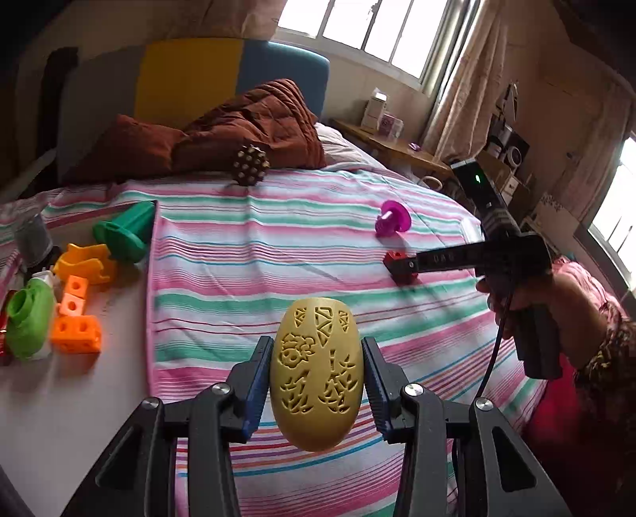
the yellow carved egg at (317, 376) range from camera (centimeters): 9
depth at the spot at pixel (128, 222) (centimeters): 17
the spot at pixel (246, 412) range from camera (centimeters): 7
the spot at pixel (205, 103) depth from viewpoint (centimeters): 63
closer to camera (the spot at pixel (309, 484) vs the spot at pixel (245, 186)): spot at pixel (309, 484)
